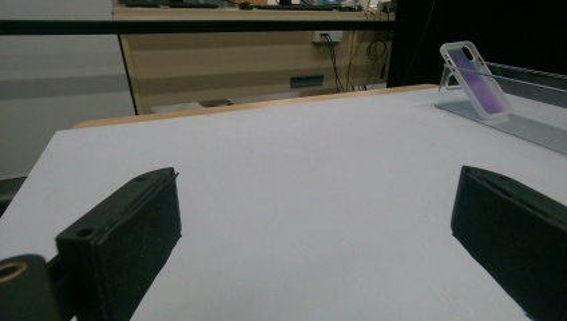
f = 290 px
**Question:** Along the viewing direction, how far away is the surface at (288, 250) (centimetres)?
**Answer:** 20.7 cm

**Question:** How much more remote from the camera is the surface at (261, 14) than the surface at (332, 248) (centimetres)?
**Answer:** 119.4 cm

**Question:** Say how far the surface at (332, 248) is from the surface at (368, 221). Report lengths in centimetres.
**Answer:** 4.6 cm

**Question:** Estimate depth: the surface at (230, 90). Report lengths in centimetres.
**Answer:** 152.7 cm

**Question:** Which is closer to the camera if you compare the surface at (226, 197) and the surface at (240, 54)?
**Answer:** the surface at (226, 197)

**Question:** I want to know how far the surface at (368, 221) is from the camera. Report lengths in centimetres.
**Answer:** 23.7 cm

